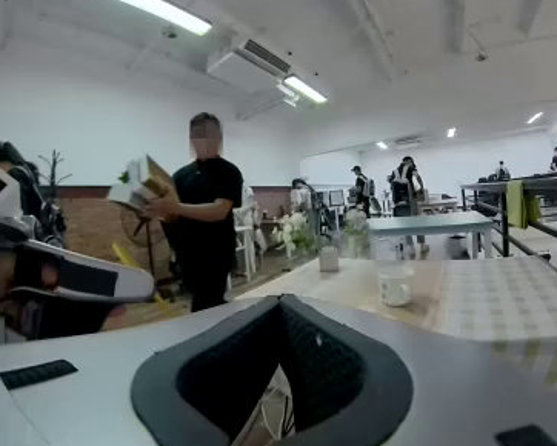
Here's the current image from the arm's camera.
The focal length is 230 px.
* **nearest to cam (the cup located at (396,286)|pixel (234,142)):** The cup located at (396,286)
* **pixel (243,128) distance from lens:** 4.0 metres
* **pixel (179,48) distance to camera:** 2.4 metres
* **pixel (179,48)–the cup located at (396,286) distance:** 3.4 metres
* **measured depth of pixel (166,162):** 3.0 metres
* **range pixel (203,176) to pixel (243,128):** 3.3 metres
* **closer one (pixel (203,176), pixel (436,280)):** Pixel (436,280)
